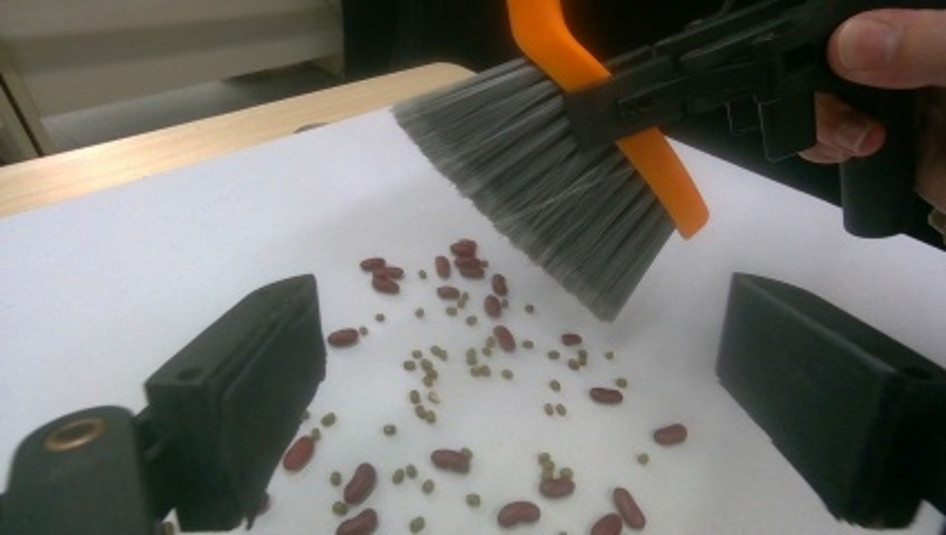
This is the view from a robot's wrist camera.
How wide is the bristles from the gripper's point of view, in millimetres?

49 millimetres, roughly.

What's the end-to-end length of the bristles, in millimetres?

Approximately 119 millimetres.

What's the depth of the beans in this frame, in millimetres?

About 244 millimetres from the camera.

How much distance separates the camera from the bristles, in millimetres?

Close to 199 millimetres.

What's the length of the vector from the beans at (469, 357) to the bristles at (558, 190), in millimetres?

About 97 millimetres, straight-line.

